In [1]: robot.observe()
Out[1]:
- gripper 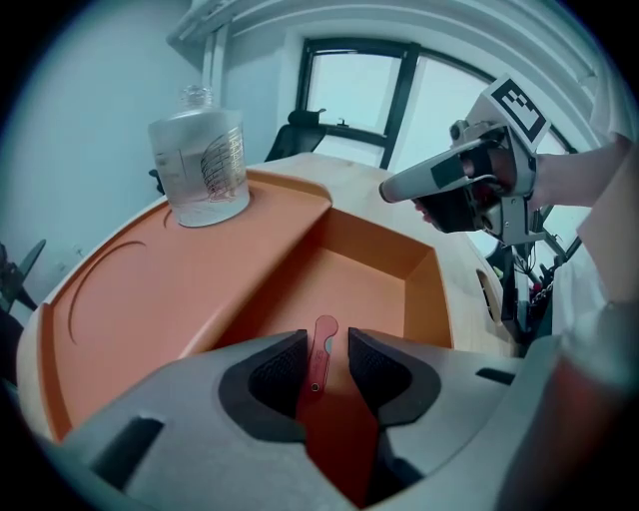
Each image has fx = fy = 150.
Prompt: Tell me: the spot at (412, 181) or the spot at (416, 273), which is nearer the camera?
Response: spot at (412, 181)

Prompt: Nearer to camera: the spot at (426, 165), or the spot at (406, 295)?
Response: spot at (426, 165)

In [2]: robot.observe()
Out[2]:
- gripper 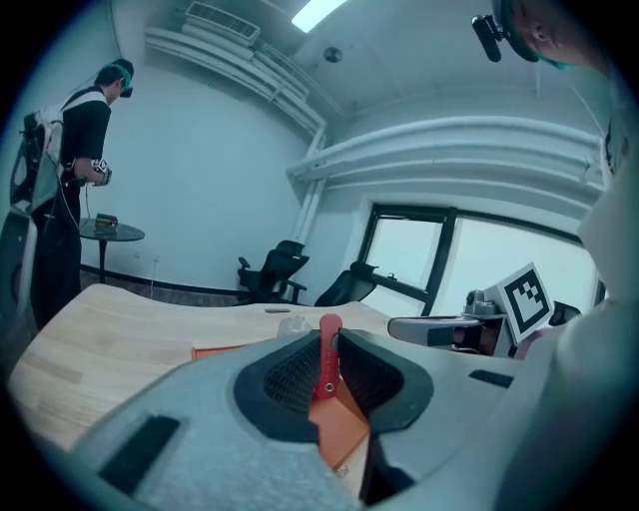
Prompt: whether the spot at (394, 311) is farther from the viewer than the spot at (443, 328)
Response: yep

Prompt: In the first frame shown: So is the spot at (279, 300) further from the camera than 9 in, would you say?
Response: nope

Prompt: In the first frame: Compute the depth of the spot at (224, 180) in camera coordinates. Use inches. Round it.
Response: 3

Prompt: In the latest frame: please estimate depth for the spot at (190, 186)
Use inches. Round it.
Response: 52

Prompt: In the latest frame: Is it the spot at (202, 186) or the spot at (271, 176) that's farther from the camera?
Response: spot at (271, 176)

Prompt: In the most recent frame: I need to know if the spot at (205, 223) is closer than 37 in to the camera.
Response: nope

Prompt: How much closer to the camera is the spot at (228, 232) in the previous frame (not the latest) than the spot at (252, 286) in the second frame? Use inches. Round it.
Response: 57

